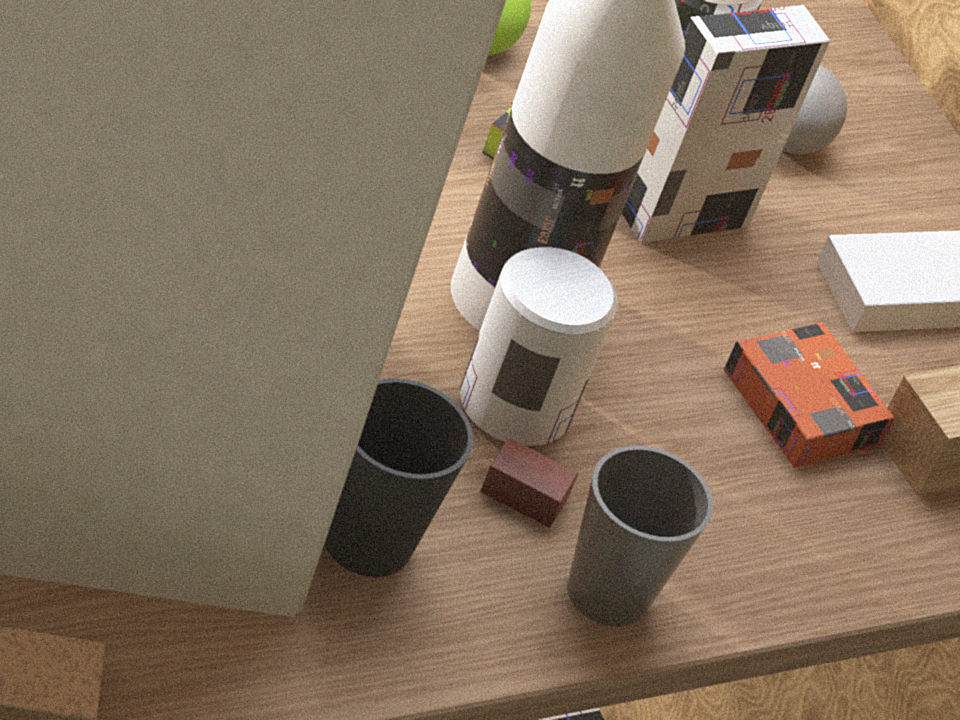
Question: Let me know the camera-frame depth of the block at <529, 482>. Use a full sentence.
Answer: The distance between the lens and the block at <529, 482> is 1.77m.

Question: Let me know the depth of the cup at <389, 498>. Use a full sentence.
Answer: The distance between the lens and the cup at <389, 498> is 1.66m.

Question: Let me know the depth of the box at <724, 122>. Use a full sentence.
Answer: The distance between the lens and the box at <724, 122> is 1.93m.

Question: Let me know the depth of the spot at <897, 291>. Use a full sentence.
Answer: The distance between the lens and the spot at <897, 291> is 1.98m.

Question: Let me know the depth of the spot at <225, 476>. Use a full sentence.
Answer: The distance between the lens and the spot at <225, 476> is 1.60m.

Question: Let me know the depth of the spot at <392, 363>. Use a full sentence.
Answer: The distance between the lens and the spot at <392, 363> is 1.85m.

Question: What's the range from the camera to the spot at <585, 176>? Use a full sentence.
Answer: The spot at <585, 176> appears at a camera distance of 1.79m.

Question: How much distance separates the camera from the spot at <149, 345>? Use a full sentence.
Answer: In camera coordinates, the spot at <149, 345> has a depth of 1.52m.

